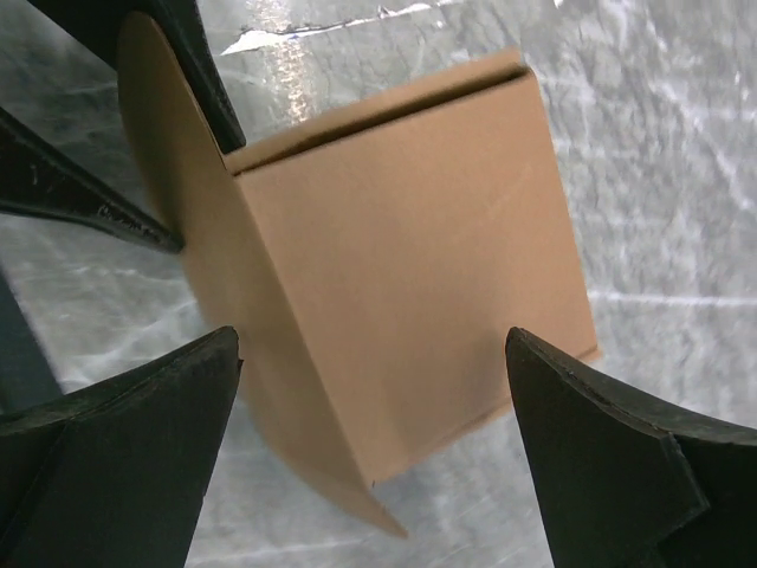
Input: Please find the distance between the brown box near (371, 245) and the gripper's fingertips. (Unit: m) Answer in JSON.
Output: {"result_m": 0.033}
